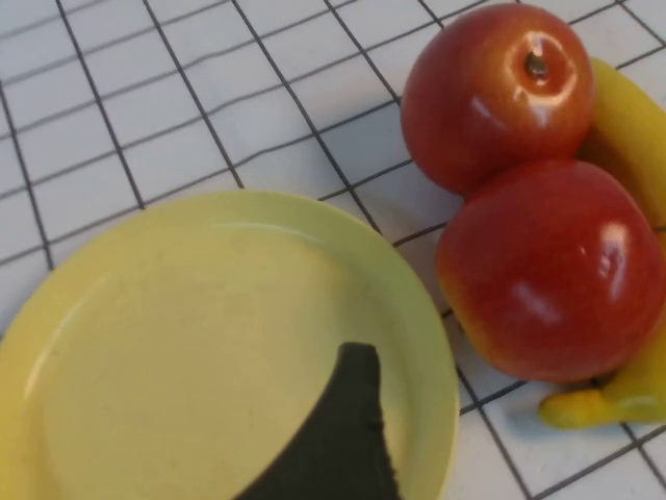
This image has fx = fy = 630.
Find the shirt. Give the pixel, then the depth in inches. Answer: I can't tell, because I don't see any shirt.
